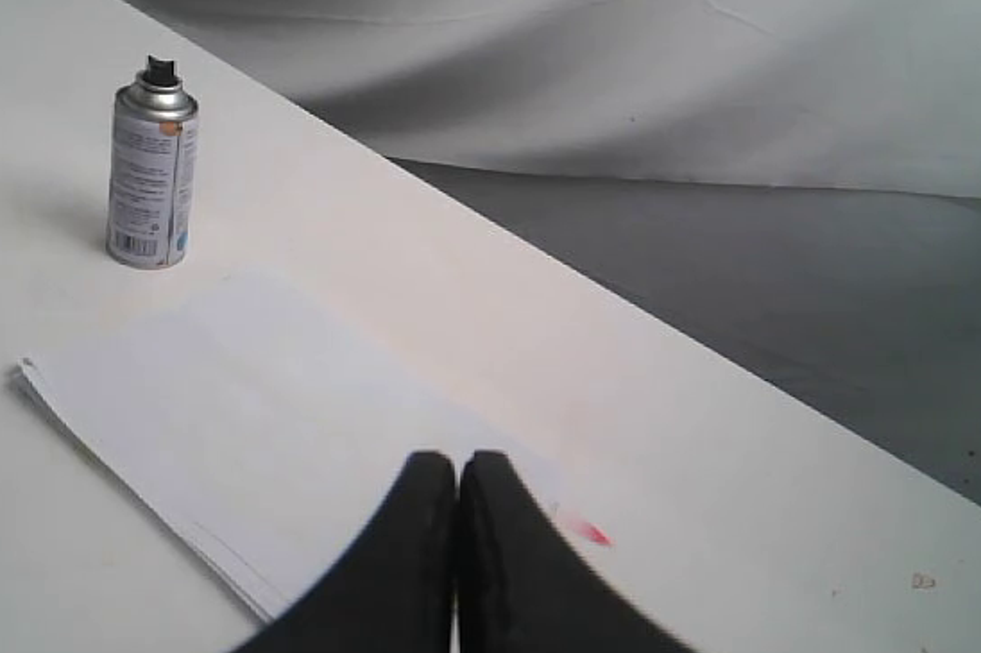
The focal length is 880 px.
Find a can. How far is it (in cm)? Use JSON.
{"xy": [153, 113], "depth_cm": 63.0}
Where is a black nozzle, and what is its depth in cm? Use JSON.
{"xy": [162, 72], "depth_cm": 63.9}
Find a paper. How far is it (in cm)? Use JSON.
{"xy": [249, 414], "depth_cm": 59.7}
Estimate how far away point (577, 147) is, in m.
1.121
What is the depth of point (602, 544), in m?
0.587
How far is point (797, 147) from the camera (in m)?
0.976
